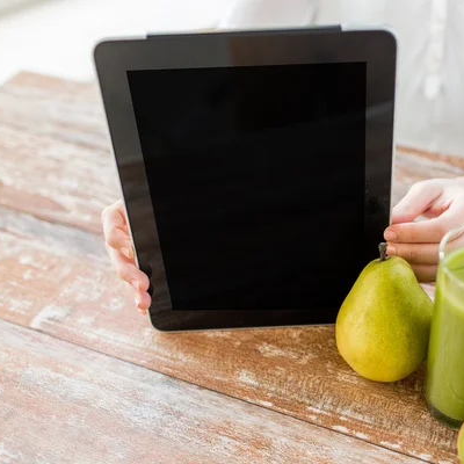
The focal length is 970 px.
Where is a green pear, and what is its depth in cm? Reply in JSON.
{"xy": [384, 320], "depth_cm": 71.0}
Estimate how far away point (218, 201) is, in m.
0.723
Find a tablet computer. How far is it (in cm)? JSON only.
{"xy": [252, 168], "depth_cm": 71.1}
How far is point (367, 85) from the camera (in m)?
0.675
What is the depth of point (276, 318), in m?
0.790
